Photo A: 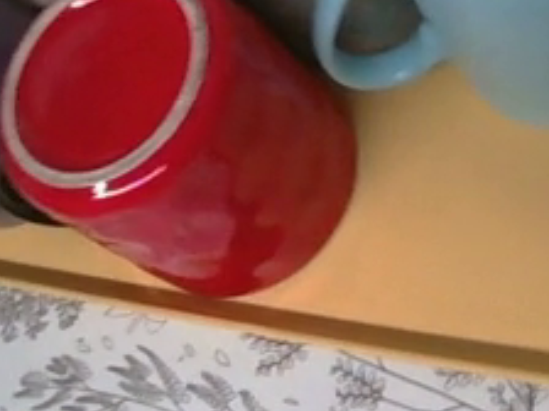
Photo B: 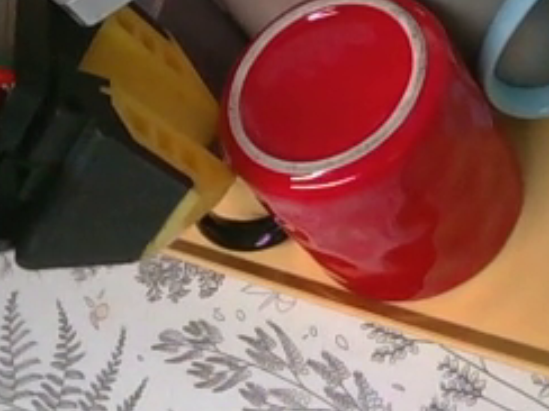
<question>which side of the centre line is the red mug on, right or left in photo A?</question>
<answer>Left</answer>
